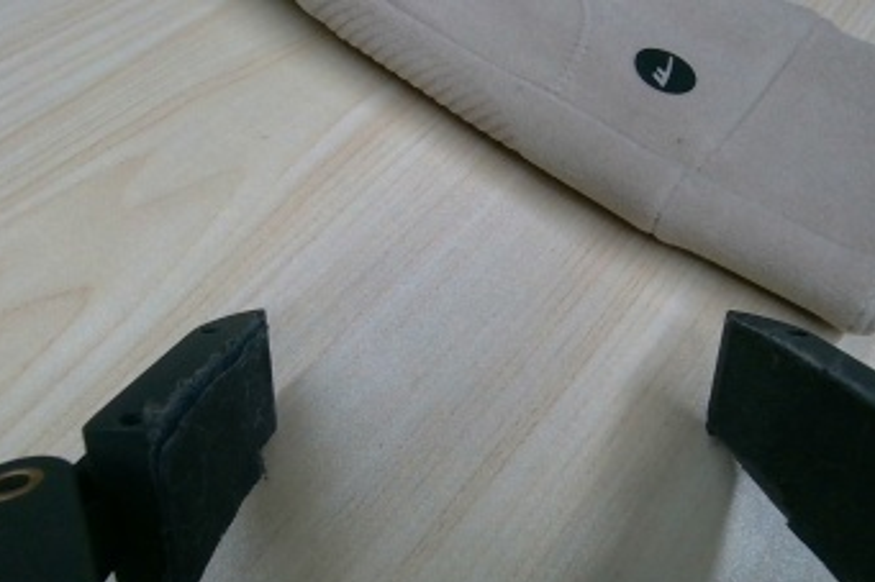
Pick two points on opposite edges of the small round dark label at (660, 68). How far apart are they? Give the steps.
Physical size ≈ 1.5 cm
Endpoints: (636, 57), (693, 85)
Apparent size = √((693 − 636)² + (85 − 57)²) = 64 px
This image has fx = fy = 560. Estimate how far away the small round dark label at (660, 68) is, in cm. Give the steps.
Distance from the camera = focal length × physical size ÷ apparent size = 560 × 1.5 ÷ 64 = 13.1 cm
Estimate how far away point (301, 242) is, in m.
0.12
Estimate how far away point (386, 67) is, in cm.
14.8
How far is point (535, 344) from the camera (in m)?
0.11
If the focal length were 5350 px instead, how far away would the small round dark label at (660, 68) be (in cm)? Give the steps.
Distance from the camera = focal length × physical size ÷ apparent size = 5350 × 1.5 ÷ 64 = 125.4 cm
